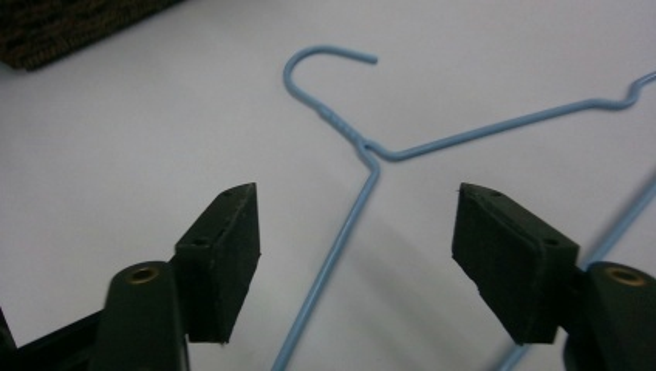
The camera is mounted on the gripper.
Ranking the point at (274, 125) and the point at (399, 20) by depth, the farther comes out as the point at (399, 20).
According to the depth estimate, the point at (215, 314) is 3 inches from the camera.
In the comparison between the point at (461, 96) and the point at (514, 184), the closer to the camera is the point at (514, 184).
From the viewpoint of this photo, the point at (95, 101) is 8 inches away.
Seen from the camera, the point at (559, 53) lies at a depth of 9 inches.
